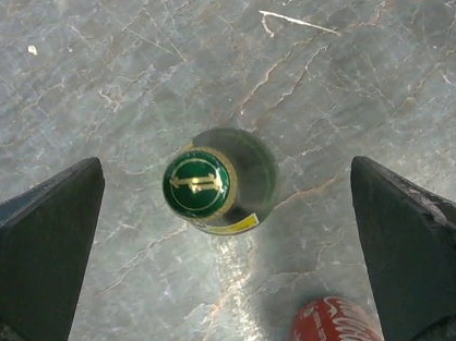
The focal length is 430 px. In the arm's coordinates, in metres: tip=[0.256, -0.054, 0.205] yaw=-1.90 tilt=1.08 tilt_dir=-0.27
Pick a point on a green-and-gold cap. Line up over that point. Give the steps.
Green-and-gold cap: at (199, 183)
Where the gripper would land: (226, 167)
Error right in the picture ~ -0.010 m
Error up in the picture ~ -0.005 m
Picture right, in the arm's axes = (cos(yaw), sin(yaw)) = (cos(-1.90), sin(-1.90)) = (-0.323, -0.946)
Picture up, in the arm's axes = (-sin(yaw), cos(yaw)) = (0.946, -0.323)
Move = error right * picture right + error up * picture up = -0.010 * (-0.323, -0.946) + (-0.005) * (0.946, -0.323) = (-0.001, 0.011) m
Target = tip + move = (0.256, -0.054) + (-0.001, 0.011) = (0.255, -0.043) m
Distance to move = sqrt((-0.001)**2 + 0.011**2) = 0.011 m
Already lined up (within 0.02 m)? 0.011 < 0.02, so yes
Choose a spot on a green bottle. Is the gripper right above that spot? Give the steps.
Green bottle: at (220, 182)
Where the gripper would land: (226, 167)
Error right in the picture ~ -0.002 m
Error up in the picture ~ -0.005 m
Picture right, in the arm's axes = (cos(yaw), sin(yaw)) = (cos(-1.90), sin(-1.90)) = (-0.323, -0.946)
Picture up, in the arm's axes = (-sin(yaw), cos(yaw)) = (0.946, -0.323)
Move = error right * picture right + error up * picture up = -0.002 * (-0.323, -0.946) + (-0.005) * (0.946, -0.323) = (-0.004, 0.004) m
Target = tip + move = (0.256, -0.054) + (-0.004, 0.004) = (0.252, -0.050) m
Distance to move = sqrt((-0.004)**2 + 0.004**2) = 0.006 m
Lined up (within 0.02 m)? 0.006 < 0.02, so yes
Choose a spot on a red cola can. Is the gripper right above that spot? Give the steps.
Red cola can: at (335, 340)
Where the gripper would land: (226, 167)
Error right in the picture ~ 0.049 m
Error up in the picture ~ -0.087 m
Picture right, in the arm's axes = (cos(yaw), sin(yaw)) = (cos(-1.90), sin(-1.90)) = (-0.323, -0.946)
Picture up, in the arm's axes = (-sin(yaw), cos(yaw)) = (0.946, -0.323)
Move = error right * picture right + error up * picture up = 0.049 * (-0.323, -0.946) + (-0.087) * (0.946, -0.323) = (-0.098, -0.018) m
Target = tip + move = (0.256, -0.054) + (-0.098, -0.018) = (0.158, -0.072) m
Distance to move = sqrt((-0.098)**2 + (-0.018)**2) = 0.100 m
Lined up (within 0.02 m)? 0.100 >= 0.02, so no
